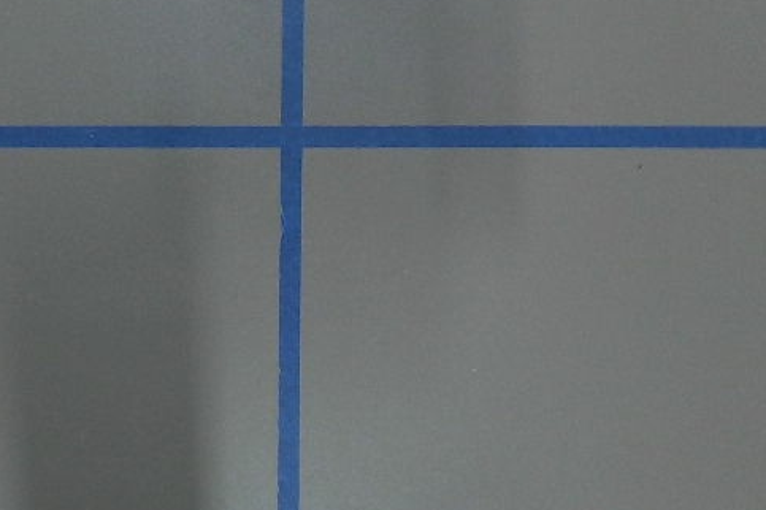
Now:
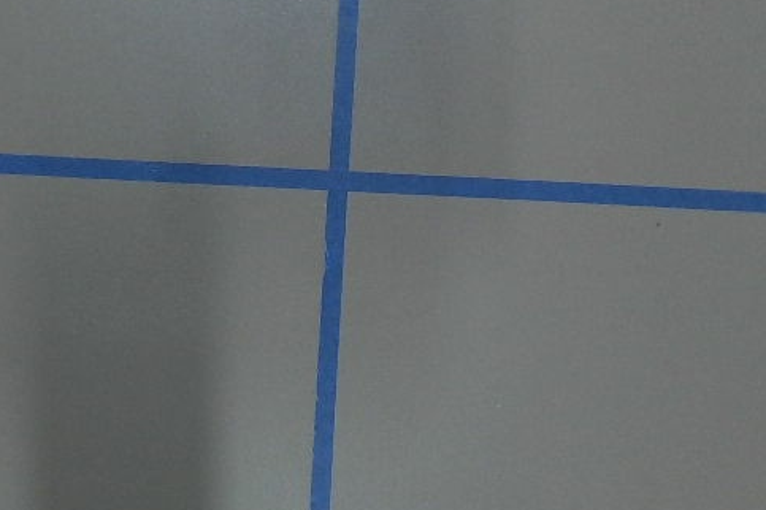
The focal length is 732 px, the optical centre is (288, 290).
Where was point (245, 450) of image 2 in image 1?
[206, 429]
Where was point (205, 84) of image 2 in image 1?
[143, 39]
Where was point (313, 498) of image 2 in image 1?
[281, 475]
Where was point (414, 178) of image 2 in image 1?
[374, 129]
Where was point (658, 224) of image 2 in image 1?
[640, 167]
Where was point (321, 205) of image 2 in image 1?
[274, 163]
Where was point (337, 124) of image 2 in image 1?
[287, 75]
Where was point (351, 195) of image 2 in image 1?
[305, 151]
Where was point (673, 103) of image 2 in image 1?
[652, 34]
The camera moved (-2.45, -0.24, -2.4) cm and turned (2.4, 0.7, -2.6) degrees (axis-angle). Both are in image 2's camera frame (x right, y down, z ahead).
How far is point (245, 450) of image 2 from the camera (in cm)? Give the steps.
In image 1: (206, 429)
Lens distortion: small
Without the rotation = (206, 429) rotated by (-2.4, -0.7, 2.6) degrees = (189, 457)
Shift in x = 189 − 245 = -56 px
Pixels from centre = 189 − 288 = -99 px
Depth = (focal length × move right − pixels from centre × move ahead) ÷ shift = (732 × (-2.45) − (-99) × (-2.4)) ÷ (-56) = (-1793.4 − 237.6) ÷ (-56) = -2031 ÷ (-56) = 36.3 cm
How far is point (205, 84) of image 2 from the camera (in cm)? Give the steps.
In image 1: (143, 39)
Lens distortion: small
Without the rotation = (143, 39) rotated by (-2.4, -0.7, 2.6) degrees = (146, 66)
Shift in x = 146 − 205 = -59 px
Pixels from centre = 146 − 288 = -142 px
Depth = (focal length × move right − pixels from centre × move ahead) ÷ shift = (732 × (-2.45) − (-142) × (-2.4)) ÷ (-59) = (-1793.4 − 340.8) ÷ (-59) = -2134.2 ÷ (-59) = 36.2 cm
